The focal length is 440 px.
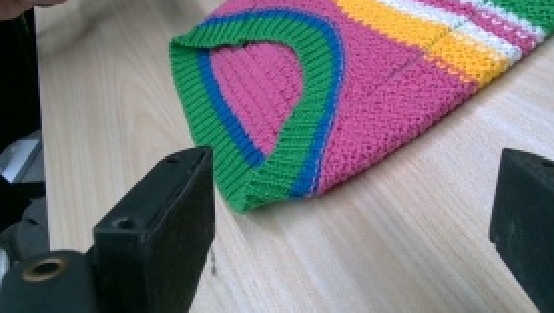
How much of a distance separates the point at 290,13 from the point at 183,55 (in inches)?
2.77

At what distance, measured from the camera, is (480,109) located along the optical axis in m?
0.151

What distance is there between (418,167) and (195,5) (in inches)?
8.53

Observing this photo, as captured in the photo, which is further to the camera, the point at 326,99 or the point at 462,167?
the point at 326,99

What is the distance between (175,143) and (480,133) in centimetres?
14.7

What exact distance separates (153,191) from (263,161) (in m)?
0.105

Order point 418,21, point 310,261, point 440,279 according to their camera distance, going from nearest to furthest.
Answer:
point 440,279 < point 310,261 < point 418,21

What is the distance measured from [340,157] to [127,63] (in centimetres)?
20.3

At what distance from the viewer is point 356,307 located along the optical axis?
5.36 inches

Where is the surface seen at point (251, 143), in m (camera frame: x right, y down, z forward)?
(-0.011, -0.006, 0.194)

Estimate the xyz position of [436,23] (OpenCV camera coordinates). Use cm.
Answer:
(6.5, -5.5, 17.2)

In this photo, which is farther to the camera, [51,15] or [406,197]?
[51,15]

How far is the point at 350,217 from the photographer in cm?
15.4

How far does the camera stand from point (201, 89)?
23.8 centimetres

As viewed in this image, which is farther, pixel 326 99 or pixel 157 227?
pixel 326 99

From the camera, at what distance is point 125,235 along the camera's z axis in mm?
66

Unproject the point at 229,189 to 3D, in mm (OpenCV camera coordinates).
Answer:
(-19, 14, 183)

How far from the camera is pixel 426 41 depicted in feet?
0.551

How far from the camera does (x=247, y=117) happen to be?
20.6 cm

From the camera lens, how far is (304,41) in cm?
21.1

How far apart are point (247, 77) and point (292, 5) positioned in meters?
0.047

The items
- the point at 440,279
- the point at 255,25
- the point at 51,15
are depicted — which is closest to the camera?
the point at 440,279

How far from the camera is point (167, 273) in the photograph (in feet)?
0.243
